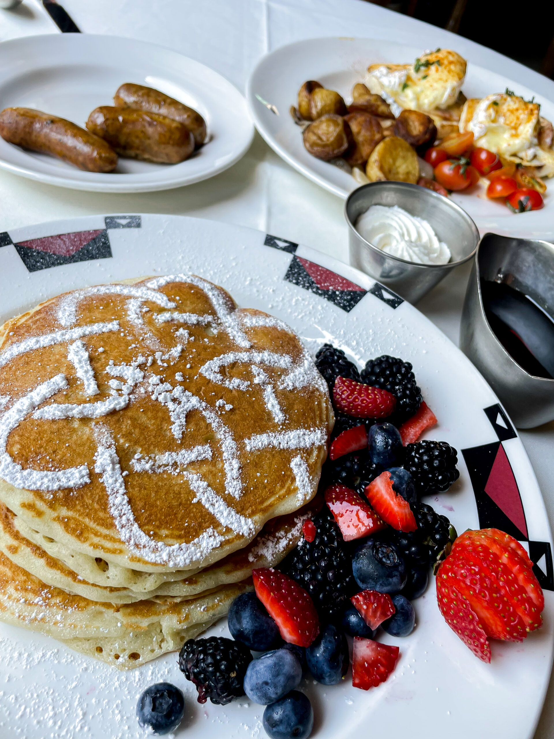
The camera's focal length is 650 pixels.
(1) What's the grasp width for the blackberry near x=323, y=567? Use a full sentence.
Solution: The estimated width of the blackberry near x=323, y=567 is 2.3 centimeters.
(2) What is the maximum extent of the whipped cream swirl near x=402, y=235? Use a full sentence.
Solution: Measured along its longest side, the whipped cream swirl near x=402, y=235 is about 4.8 centimeters.
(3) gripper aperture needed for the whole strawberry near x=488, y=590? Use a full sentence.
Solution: The real width of the whole strawberry near x=488, y=590 is roughly 3.1 centimeters.
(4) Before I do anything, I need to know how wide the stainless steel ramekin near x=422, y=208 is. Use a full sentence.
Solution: A grasp on the stainless steel ramekin near x=422, y=208 requires a jaw opening of about 6.6 centimeters.
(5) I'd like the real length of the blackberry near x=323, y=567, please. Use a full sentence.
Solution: At full length, the blackberry near x=323, y=567 measures close to 3.7 centimeters.
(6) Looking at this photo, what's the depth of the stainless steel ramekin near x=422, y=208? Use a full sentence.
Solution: The stainless steel ramekin near x=422, y=208 has a depth from the camera of 32.8 centimeters.
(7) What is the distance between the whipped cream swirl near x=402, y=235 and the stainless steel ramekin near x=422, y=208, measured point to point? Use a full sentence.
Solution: The vector from the whipped cream swirl near x=402, y=235 to the stainless steel ramekin near x=422, y=208 has a length of 2.6 centimeters.
